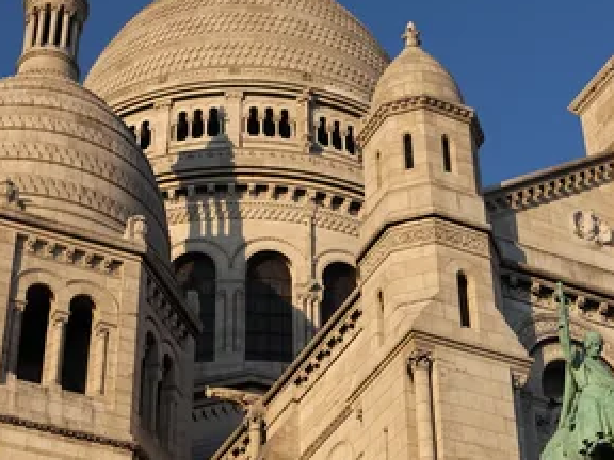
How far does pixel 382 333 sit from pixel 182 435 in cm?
1030

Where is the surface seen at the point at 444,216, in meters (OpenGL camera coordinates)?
(2.27, 0.23, -26.86)

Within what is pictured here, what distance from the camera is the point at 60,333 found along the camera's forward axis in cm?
3344

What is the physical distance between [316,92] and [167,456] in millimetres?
19110

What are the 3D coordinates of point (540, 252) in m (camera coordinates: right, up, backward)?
(4.14, -0.40, -28.71)

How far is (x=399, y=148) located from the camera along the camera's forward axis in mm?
28269

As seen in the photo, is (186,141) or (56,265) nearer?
(56,265)

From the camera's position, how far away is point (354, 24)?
184 feet

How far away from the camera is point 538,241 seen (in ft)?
95.0

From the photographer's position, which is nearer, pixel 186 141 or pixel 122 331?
pixel 122 331

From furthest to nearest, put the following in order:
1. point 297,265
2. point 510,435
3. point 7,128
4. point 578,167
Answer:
point 297,265, point 7,128, point 578,167, point 510,435

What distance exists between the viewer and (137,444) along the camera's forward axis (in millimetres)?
32855

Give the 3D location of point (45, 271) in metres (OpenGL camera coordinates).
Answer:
(-5.38, -0.86, -34.15)

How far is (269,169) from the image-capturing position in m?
47.7

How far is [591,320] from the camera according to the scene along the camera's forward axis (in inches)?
1119

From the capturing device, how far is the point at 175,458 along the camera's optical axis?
35.0 meters

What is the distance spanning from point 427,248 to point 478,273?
947mm

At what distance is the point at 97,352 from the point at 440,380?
36.2 feet

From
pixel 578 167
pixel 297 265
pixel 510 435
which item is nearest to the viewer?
pixel 510 435

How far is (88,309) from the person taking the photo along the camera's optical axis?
1355 inches

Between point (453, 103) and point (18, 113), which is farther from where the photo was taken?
point (18, 113)

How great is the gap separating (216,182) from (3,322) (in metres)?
15.5

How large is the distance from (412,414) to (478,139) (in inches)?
265
